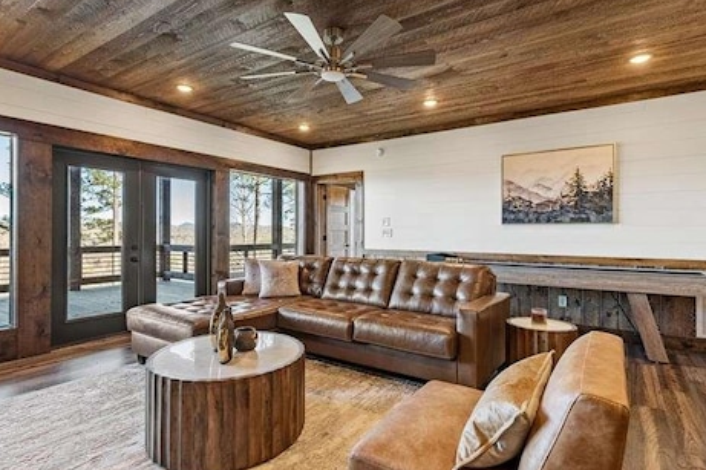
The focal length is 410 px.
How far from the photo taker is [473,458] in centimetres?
140

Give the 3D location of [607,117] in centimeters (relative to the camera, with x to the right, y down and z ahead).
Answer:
(288, -135, 475)

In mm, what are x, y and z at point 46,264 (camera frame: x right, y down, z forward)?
(-2995, 278, 3978)

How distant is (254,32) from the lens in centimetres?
311

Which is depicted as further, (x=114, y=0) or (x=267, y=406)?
(x=114, y=0)

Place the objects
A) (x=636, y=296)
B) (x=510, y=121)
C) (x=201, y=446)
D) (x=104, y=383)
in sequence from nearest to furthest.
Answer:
(x=201, y=446)
(x=104, y=383)
(x=636, y=296)
(x=510, y=121)

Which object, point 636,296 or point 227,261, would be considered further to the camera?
point 227,261

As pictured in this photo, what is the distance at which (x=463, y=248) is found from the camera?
5756mm

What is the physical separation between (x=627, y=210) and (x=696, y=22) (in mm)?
2169

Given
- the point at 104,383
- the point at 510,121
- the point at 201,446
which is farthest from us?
the point at 510,121

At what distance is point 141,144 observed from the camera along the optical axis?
4726mm

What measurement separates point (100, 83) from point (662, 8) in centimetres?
500

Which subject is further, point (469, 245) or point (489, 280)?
point (469, 245)

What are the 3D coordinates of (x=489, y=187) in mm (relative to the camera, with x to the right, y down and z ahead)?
(1794, -638, 5523)

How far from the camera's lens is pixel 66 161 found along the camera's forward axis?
420 cm

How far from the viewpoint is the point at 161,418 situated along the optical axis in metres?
2.15

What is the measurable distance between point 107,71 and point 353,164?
12.4ft

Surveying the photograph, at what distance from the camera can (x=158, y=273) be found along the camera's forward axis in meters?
5.00

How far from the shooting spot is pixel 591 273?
4.22 meters

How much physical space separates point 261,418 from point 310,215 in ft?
17.0

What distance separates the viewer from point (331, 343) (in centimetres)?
375

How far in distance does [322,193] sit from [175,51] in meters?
4.13

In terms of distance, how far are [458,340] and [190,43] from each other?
3.17 m
